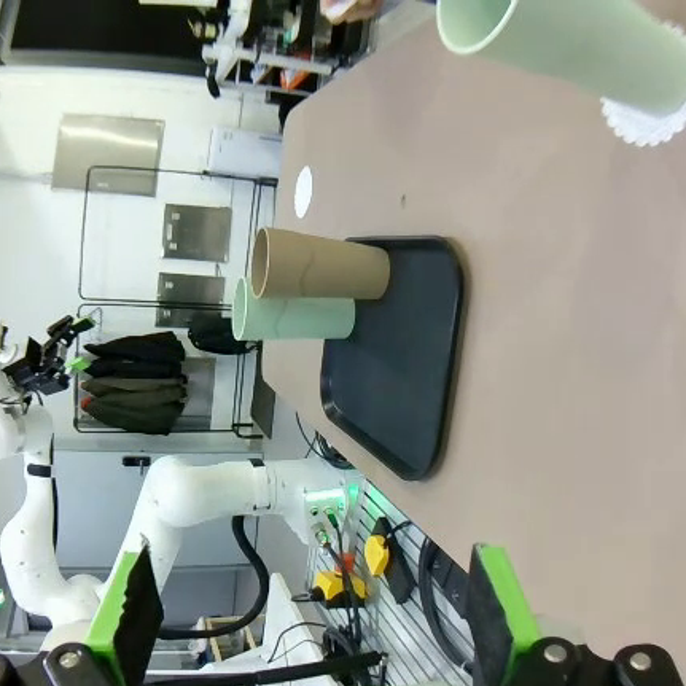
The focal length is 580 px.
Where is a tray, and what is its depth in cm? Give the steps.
Pixel: (397, 360)
Edges: (376, 458), (407, 237)
Size in pixels = sqrt((407 - 376)**2 + (458 - 237)**2) = 223 px
Physical size ~ 26.4 cm
Depth = focal length * physical size / size in pixels = 580 * 26.4 / 223 = 68.7 cm
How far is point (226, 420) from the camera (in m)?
4.763
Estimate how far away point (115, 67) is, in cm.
379.2
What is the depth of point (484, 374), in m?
0.512
